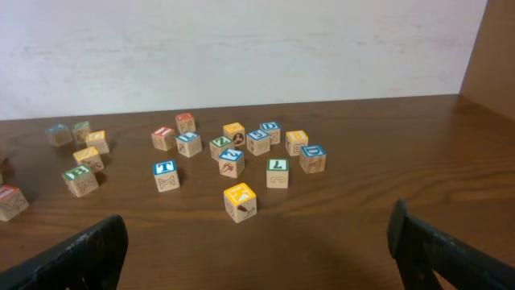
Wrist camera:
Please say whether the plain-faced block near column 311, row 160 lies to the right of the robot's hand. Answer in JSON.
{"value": true}

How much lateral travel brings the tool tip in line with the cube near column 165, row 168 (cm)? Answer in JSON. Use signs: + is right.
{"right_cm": -12.6}

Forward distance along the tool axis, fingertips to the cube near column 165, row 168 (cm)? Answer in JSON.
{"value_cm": 24.1}

